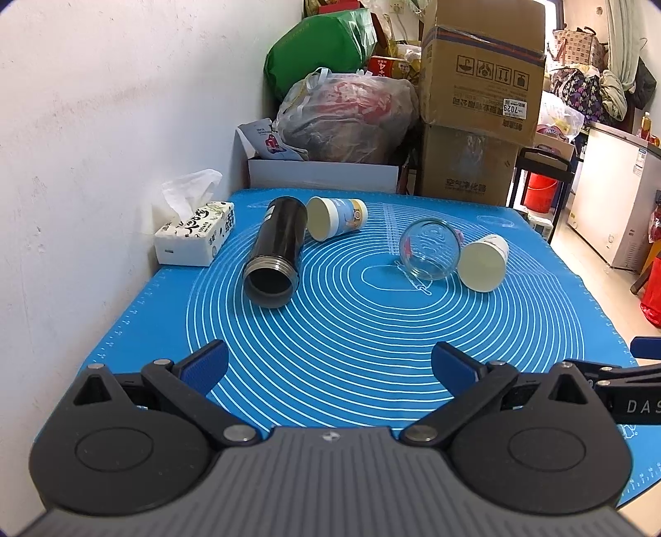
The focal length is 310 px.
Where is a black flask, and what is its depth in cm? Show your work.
Position in the image: (276, 251)
Opposite edges: (252, 249), (300, 255)
Size in pixels = sqrt((300 - 252)**2 + (255 - 249)**2) = 48 px
Real size ~ 5.6 cm
Distance = focal length * real size / size in pixels = 310 * 5.6 / 48 = 36.2 cm
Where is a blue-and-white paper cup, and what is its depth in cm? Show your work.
Position in the image: (337, 217)
Opposite edges: (336, 198), (338, 236)
Size in pixels = sqrt((338 - 336)**2 + (236 - 198)**2) = 38 px
Real size ~ 5.8 cm
Distance = focal length * real size / size in pixels = 310 * 5.8 / 38 = 47.3 cm
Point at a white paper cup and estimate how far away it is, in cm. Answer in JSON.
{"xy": [483, 268], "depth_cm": 36.6}
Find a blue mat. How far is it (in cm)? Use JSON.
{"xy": [371, 331], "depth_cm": 32.3}
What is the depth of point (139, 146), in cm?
34.2
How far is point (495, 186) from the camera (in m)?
0.694
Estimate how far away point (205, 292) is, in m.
0.369
